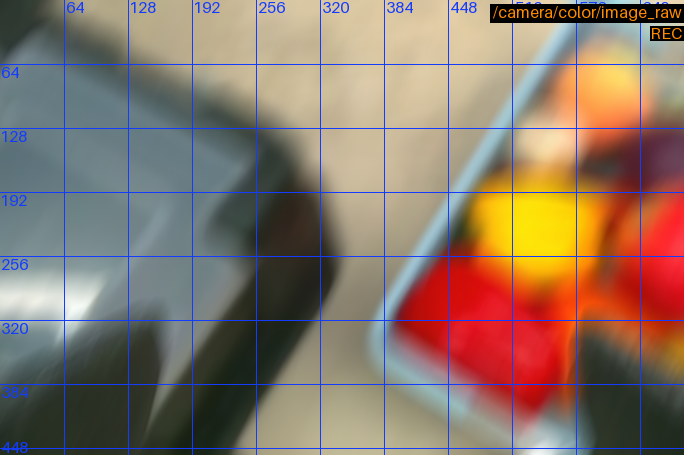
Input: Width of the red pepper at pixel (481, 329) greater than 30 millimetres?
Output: yes
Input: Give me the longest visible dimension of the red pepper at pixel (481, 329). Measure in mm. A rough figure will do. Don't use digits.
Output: eighty-nine millimetres
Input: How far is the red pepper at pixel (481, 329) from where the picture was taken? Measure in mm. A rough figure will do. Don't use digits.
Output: three hundred fifty-seven millimetres
